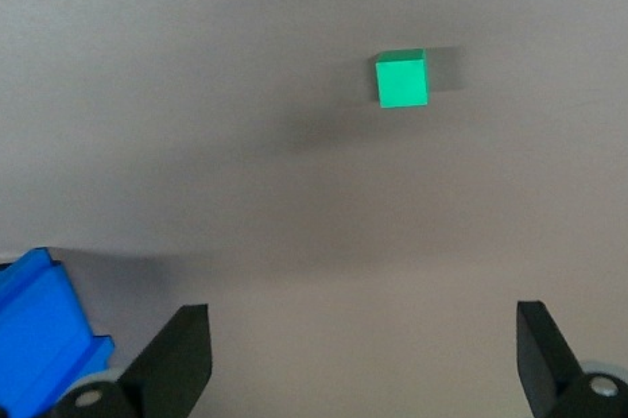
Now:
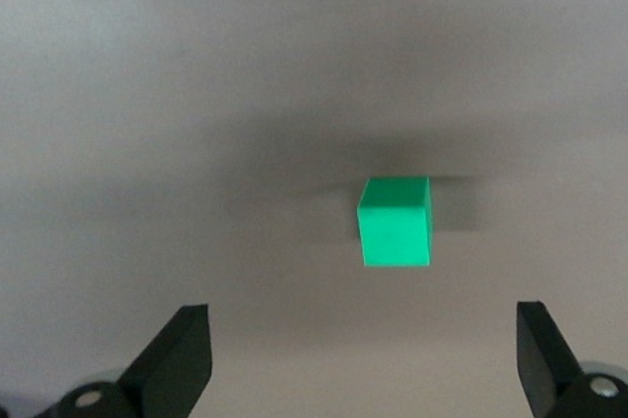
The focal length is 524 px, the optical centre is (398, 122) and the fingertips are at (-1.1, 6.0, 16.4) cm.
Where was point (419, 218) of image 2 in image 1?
[419, 68]
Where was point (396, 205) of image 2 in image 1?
[403, 59]
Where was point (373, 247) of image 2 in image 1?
[387, 92]
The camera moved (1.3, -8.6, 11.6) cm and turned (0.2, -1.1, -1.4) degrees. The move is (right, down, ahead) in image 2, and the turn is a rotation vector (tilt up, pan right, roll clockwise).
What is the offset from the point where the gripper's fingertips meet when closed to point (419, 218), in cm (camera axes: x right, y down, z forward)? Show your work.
Same point in image 1: (419, 68)
Lens distortion: small
Without the rotation = (419, 68) rotated by (-0.2, 1.1, 1.4) degrees = (430, 70)
Disparity in y = 70 - 218 = -148 px
Pixels from centre = 70 - 122 = -52 px
Depth = (focal length × move down - pixels from centre × move ahead) / disparity = (524 × (-8.6) - (-52) × 11.6) / (-148) = (-4506.4 - (-603.2)) / (-148) = -3903.2 / (-148) = 26.4 cm
Right of the camera = (x - centre x) × depth / focal length = (419 - 398) × 26.4 / 524 = 1.1 cm
Down from the camera = (y - centre y) × depth / focal length = (218 - 122) × 26.4 / 524 = 4.8 cm
Offset = (right, down, depth) - fingertips = (1.1, 4.8, 26.4) - (-1.1, 6.0, 16.4) = (2.2, -1.2, 10.0) cm
Between the fingers? no
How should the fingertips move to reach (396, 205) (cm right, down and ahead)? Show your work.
Same point in image 1: (403, 59)
Lens distortion: small
Without the rotation = (403, 59) rotated by (-0.2, 1.1, 1.4) degrees = (415, 61)
Disparity in y = 61 - 205 = -144 px
Pixels from centre = 61 - 122 = -61 px
Depth = (focal length × move down - pixels from centre × move ahead) / disparity = (524 × (-8.6) - (-61) × 11.6) / (-144) = (-4506.4 - (-707.6)) / (-144) = -3798.8 / (-144) = 26.4 cm
Right of the camera = (x - centre x) × depth / focal length = (396 - 398) × 26.4 / 524 = -0.1 cm
Down from the camera = (y - centre y) × depth / focal length = (205 - 122) × 26.4 / 524 = 4.2 cm
Offset = (right, down, depth) - fingertips = (-0.1, 4.2, 26.4) - (-1.1, 6.0, 16.4) = (1.0, -1.8, 10.0) cm
Between the fingers? no
